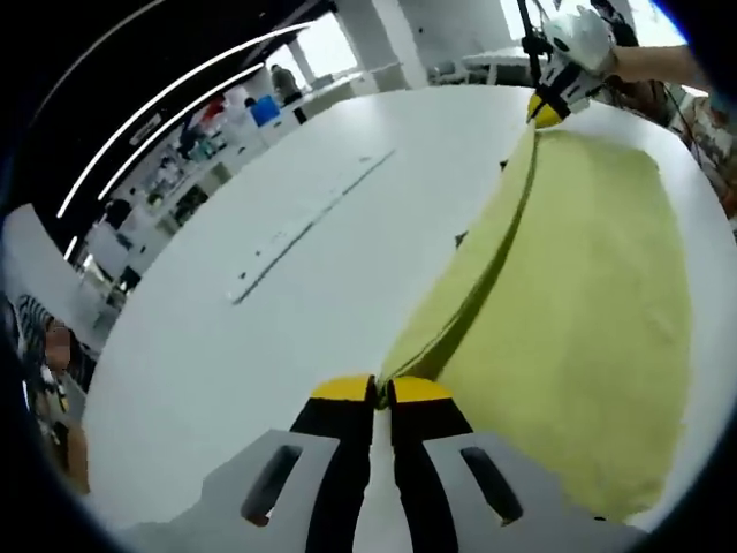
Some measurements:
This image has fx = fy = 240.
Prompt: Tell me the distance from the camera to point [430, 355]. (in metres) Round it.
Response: I'd say 0.13 meters.

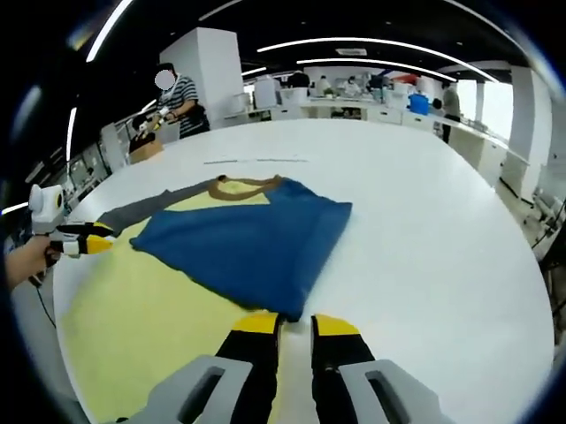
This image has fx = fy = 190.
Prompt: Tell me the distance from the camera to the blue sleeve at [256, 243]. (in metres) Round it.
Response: I'd say 0.18 meters.

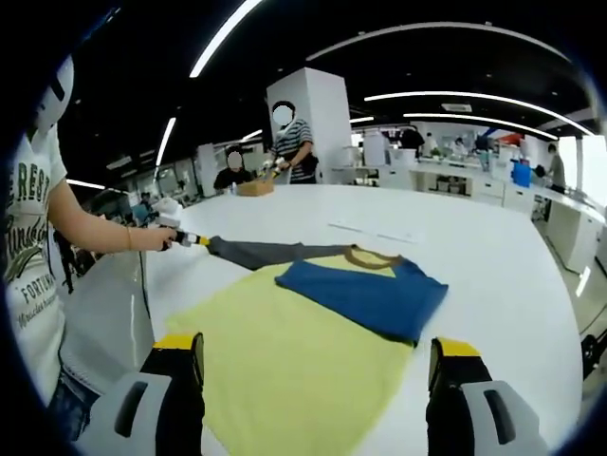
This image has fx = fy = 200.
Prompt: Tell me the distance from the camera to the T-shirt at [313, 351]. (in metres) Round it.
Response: I'd say 0.24 meters.

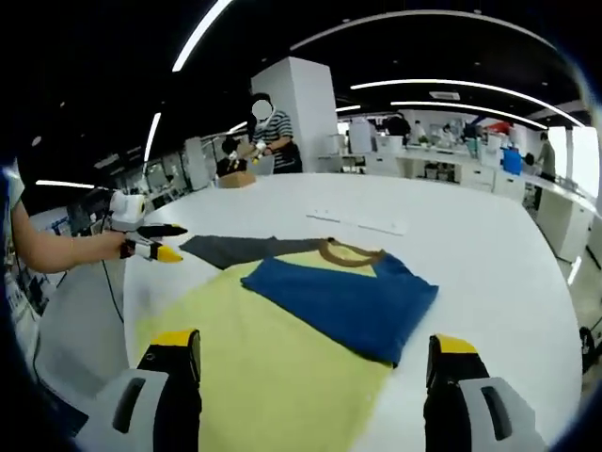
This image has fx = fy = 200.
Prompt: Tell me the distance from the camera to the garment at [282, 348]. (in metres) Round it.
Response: I'd say 0.22 meters.

